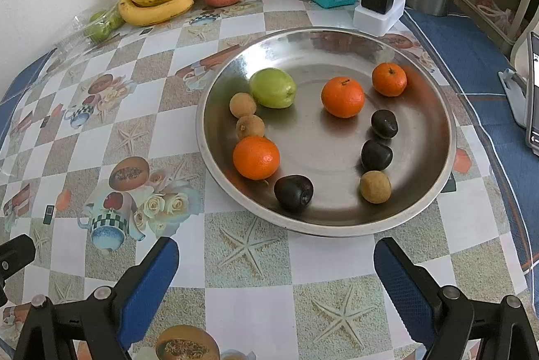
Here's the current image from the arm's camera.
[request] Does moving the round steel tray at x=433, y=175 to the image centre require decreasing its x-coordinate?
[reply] yes
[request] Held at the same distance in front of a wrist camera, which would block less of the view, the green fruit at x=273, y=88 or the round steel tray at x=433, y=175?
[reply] the green fruit
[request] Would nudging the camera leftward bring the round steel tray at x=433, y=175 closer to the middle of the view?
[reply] no
